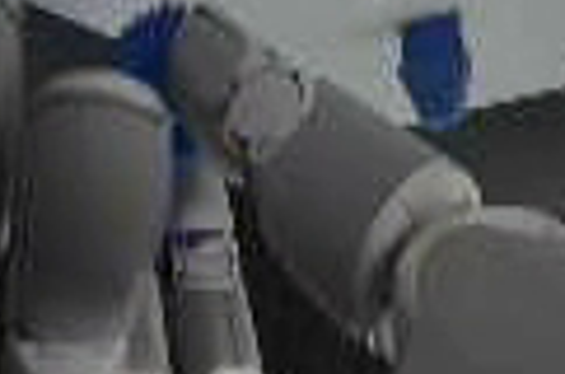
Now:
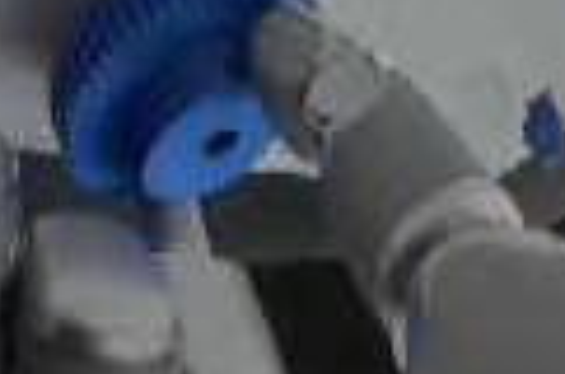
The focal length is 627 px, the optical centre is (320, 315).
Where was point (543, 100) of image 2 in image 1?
[445, 14]
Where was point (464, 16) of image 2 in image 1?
out of view
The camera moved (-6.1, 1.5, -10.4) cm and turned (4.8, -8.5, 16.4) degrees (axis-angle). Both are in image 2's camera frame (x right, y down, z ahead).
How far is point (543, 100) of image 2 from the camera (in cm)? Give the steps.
Match in image 1: (445, 14)
Lens distortion: too large to triangulate
Depth by eye ≈ 26.8 cm
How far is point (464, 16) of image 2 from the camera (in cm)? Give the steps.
Match in image 1: out of view, so can't triangulate
Depth by eye ≈ 18.1 cm
